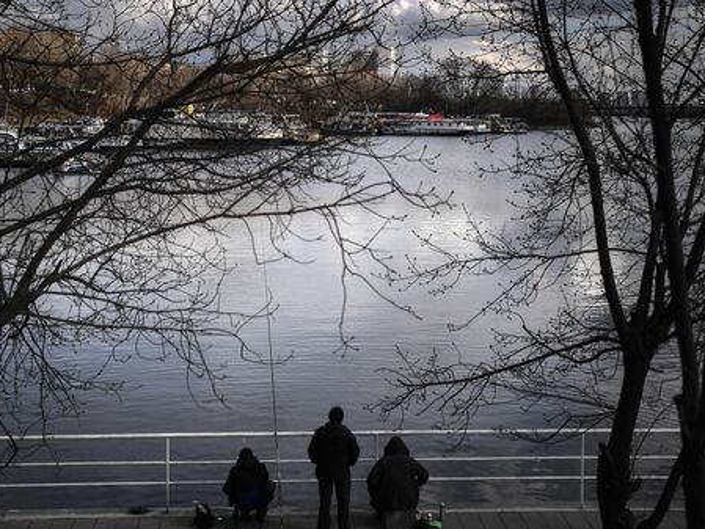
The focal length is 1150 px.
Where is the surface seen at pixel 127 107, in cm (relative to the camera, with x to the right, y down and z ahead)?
(-110, -77, 560)

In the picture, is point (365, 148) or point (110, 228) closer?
point (365, 148)

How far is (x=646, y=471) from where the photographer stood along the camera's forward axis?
1764 centimetres

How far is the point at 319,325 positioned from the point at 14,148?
69.3 ft

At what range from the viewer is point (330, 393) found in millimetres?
21562

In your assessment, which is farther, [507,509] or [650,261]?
[507,509]

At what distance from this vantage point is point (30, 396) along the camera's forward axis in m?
20.5

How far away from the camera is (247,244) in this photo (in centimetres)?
3756

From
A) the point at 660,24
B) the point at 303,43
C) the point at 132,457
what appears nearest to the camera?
the point at 303,43

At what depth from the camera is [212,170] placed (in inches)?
224

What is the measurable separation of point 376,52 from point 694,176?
11.4 ft

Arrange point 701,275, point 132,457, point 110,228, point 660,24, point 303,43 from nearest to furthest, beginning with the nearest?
point 303,43
point 110,228
point 660,24
point 701,275
point 132,457

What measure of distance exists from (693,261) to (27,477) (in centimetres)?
1195

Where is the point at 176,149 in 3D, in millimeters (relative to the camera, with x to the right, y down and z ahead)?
(-886, -578, 5761)

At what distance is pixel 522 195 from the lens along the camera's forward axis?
47691mm

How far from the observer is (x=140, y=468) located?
1761cm

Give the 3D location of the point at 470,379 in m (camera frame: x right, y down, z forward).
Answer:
(0.99, 0.97, 9.72)

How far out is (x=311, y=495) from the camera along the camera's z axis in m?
16.3

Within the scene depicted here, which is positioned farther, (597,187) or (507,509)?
(507,509)

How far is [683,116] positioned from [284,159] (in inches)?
199

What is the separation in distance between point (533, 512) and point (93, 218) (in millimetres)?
6936

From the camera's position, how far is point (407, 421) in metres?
19.6

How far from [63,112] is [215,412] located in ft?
48.9
